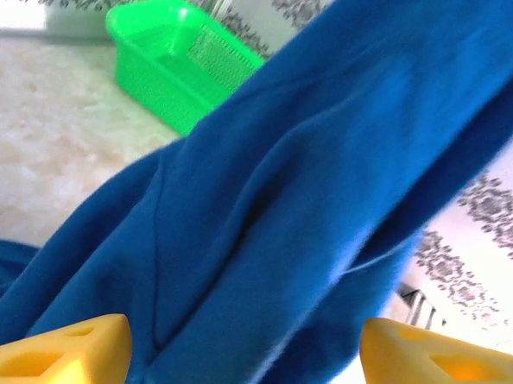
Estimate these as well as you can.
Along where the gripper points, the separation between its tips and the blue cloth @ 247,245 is 5 mm.
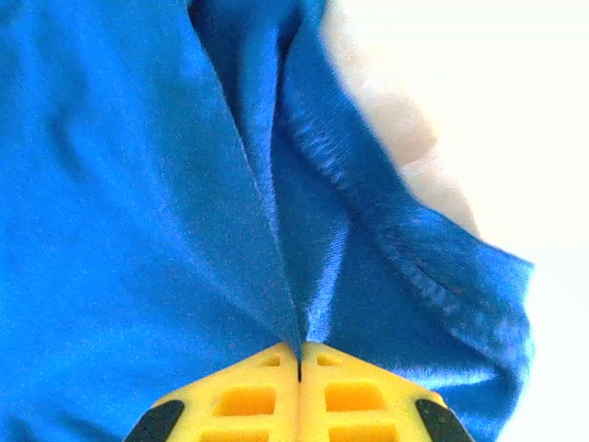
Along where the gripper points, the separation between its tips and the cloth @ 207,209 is 40 mm.
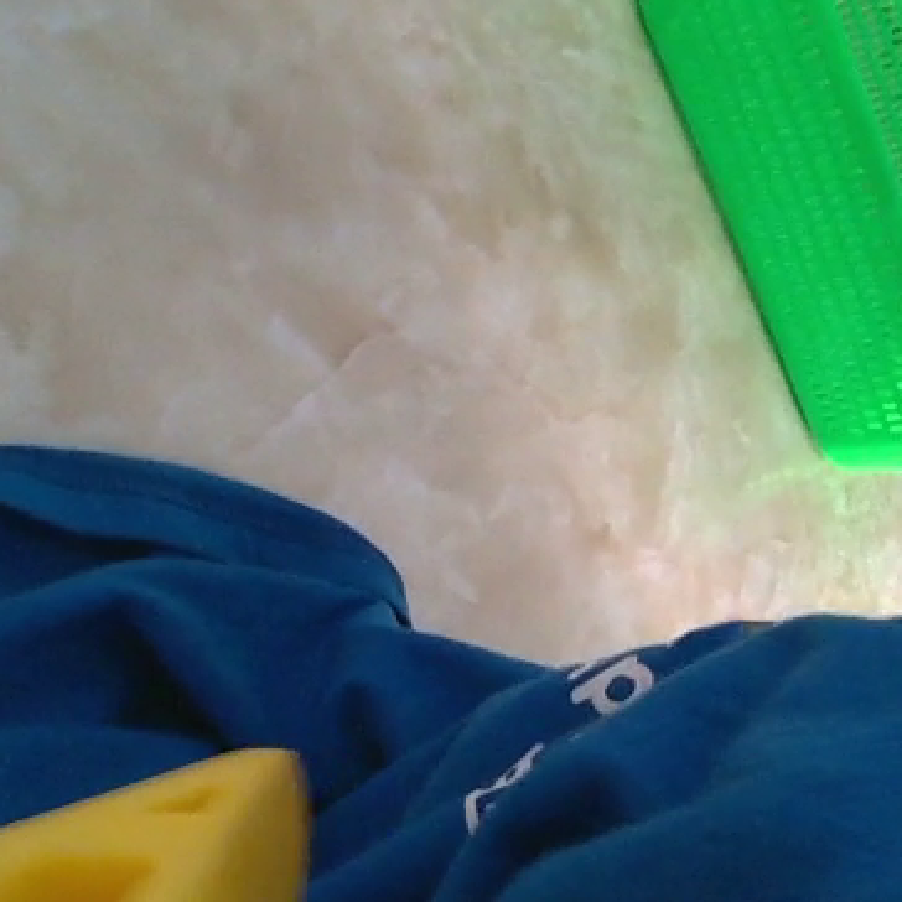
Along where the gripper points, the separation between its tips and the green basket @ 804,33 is 404 mm.
